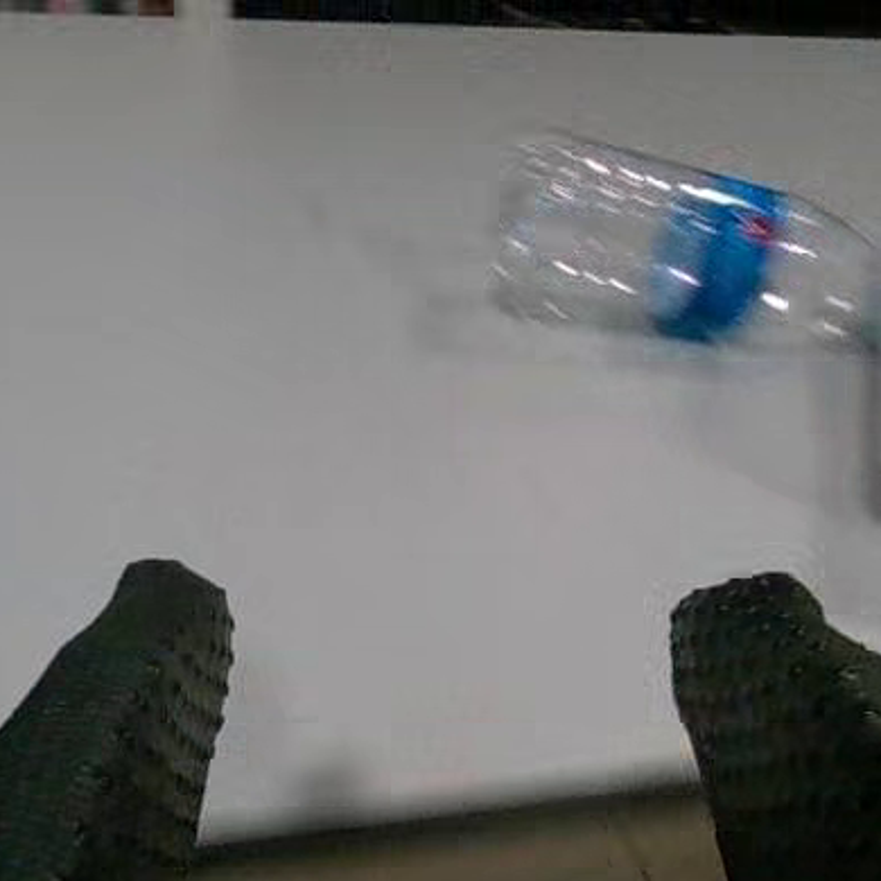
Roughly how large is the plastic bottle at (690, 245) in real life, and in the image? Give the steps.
True span ≈ 12.9 cm
Edge pixels: (500, 219), (876, 271)
Span in pixels = √((876 - 500)² + (271 - 219)²) = 380 px
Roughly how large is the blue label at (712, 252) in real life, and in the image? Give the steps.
True span ≈ 5.2 cm
Edge pixels: (686, 338), (736, 178)
Span in pixels = √((736 - 686)² + (338 - 178)²) = 168 px
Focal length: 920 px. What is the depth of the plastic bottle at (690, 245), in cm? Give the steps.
Distance = focal length · true span / span in pixels = 920 · 12.9 / 380 = 31.2 cm
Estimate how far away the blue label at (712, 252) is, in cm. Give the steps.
Distance = focal length · true span / span in pixels = 920 · 5.2 / 168 = 28.5 cm
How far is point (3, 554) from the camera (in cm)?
20.5
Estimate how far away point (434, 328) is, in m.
0.31
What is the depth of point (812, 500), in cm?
24.9
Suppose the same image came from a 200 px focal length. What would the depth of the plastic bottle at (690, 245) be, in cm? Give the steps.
Distance = focal length · true span / span in pixels = 200 · 12.9 / 380 = 6.8 cm
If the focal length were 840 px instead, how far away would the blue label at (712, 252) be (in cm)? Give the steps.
Distance = focal length · true span / span in pixels = 840 · 5.2 / 168 = 26.0 cm
